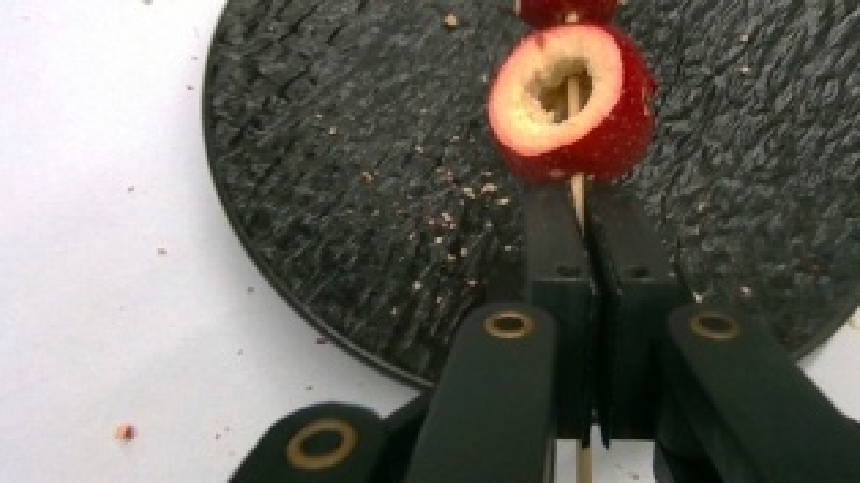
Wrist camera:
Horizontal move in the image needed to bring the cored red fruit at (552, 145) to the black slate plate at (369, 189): left.
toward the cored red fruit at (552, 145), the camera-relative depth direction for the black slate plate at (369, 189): closer
